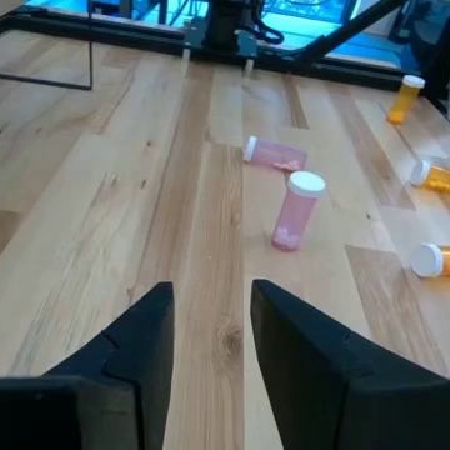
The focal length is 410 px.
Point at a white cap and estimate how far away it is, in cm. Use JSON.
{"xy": [428, 256], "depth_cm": 31.8}
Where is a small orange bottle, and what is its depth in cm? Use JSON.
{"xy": [444, 180], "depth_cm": 43.4}
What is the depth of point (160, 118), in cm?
49.4
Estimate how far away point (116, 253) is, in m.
0.303
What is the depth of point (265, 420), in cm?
21.8
